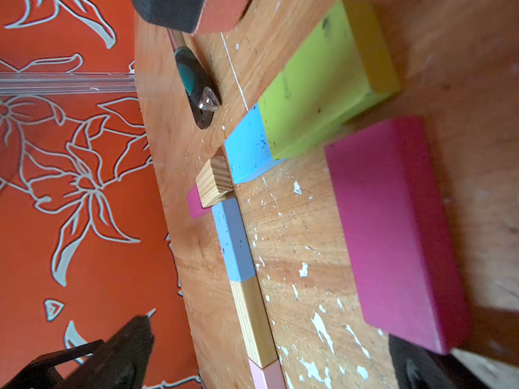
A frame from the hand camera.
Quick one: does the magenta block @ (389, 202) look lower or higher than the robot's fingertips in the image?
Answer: higher
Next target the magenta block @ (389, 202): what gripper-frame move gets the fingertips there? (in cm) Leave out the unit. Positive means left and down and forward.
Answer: (-3.3, -5.0, 0.1)
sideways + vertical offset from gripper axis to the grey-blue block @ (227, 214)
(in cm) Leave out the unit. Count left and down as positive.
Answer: (3.8, 2.8)
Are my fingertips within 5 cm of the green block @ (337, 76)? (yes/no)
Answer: no
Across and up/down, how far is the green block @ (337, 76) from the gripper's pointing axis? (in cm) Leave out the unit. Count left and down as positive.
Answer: (-2.0, -7.9)
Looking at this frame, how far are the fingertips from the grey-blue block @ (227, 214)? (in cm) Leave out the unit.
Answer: 12.2
